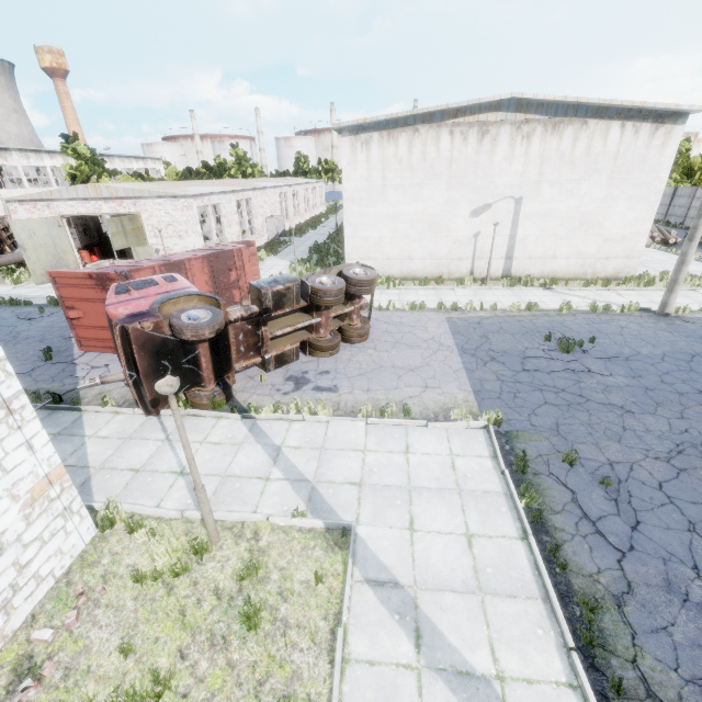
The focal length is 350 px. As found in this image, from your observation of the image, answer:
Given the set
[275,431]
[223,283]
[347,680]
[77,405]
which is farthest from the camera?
[223,283]

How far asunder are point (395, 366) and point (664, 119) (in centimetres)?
1815

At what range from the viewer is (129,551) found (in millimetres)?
6184

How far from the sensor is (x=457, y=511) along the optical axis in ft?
22.0

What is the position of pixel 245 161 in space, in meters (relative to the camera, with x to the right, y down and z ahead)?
(-20.15, -36.02, 66.81)

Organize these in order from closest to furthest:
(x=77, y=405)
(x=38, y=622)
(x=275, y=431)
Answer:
(x=38, y=622) < (x=275, y=431) < (x=77, y=405)

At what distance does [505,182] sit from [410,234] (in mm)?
5393

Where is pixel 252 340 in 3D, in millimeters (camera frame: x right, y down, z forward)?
(-3009, -319, 10758)

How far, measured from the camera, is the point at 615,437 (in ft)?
27.7

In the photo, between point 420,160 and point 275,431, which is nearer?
point 275,431

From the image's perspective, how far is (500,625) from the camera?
5016 mm

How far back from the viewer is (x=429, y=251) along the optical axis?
2034 cm

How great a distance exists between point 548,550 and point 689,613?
1819 millimetres

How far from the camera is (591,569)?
5.68m

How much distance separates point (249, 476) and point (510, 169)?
19.1m

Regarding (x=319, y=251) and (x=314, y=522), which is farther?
(x=319, y=251)

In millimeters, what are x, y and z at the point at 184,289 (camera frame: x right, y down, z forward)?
(-4712, -1757, 9953)

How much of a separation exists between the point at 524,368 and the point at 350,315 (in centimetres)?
630

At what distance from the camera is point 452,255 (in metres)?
20.3

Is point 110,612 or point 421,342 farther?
point 421,342

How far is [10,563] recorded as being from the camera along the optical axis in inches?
198

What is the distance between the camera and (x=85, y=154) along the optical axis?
33.7 metres

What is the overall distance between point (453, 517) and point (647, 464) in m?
4.70
